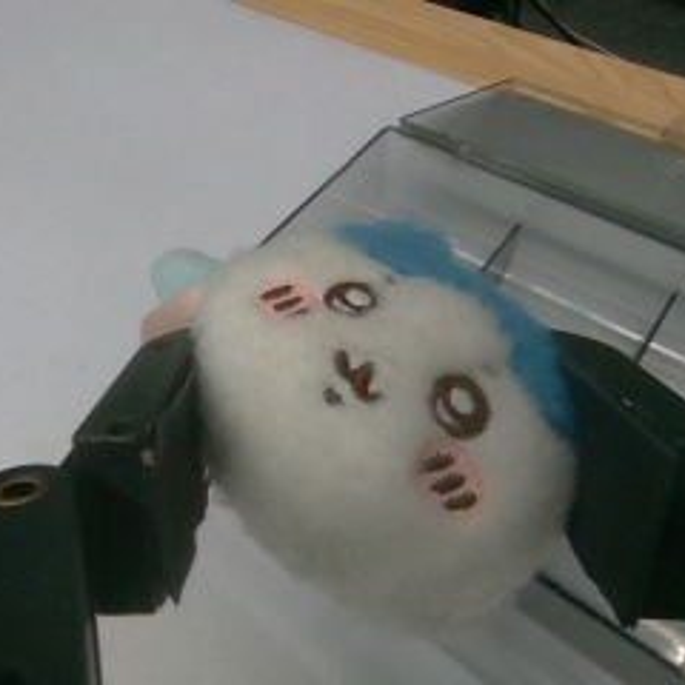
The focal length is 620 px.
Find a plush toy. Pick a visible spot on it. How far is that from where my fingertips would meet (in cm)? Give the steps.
Where the fingertips would meet: pixel (359, 378), depth ≈ 11.2 cm
Plush toy: pixel (389, 412), depth ≈ 6.9 cm
Ahead = object depth − fingertip depth = 6.9 − 11.2 = -4.3 cm
Right of the fingertips ≈ 0.0 cm
Down from the fingertips ≈ 0.1 cm
Straight-line distance = √(ahead² + right² + down²) = √((-4.3)² + 0.0² + 0.1²) = 4.3 cm
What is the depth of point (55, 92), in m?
0.358
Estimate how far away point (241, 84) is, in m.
0.348
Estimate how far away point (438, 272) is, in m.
0.079
